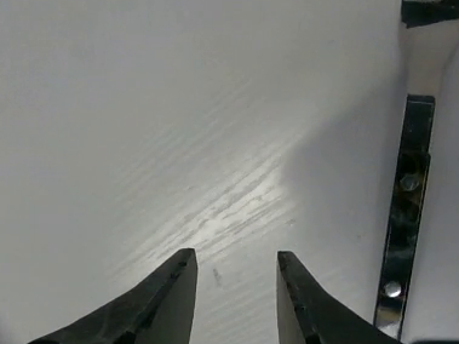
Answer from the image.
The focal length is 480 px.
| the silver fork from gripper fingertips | 12.2 cm |
